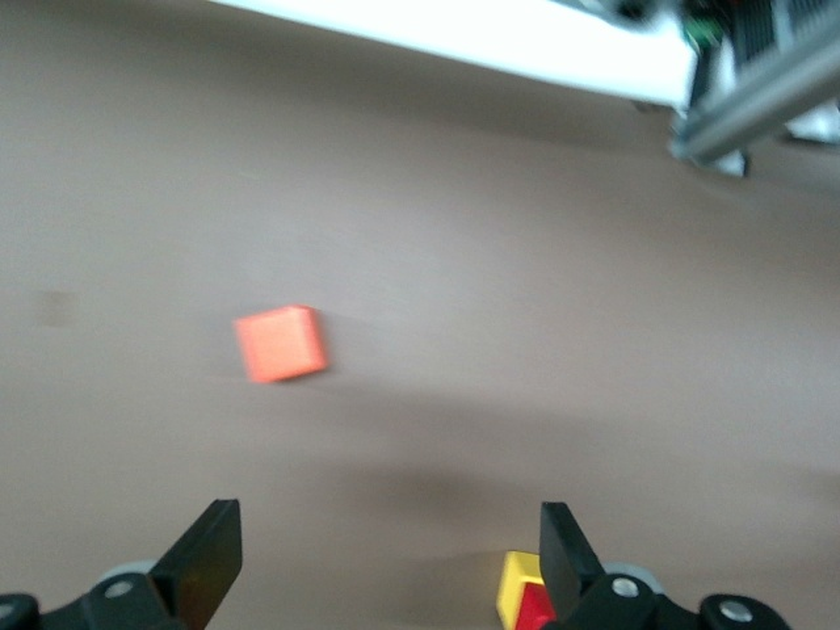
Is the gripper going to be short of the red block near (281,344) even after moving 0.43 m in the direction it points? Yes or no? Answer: no
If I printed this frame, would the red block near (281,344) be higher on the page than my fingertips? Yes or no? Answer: yes
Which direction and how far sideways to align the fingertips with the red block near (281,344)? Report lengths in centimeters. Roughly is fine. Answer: 10 left
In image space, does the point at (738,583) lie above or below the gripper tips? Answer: below
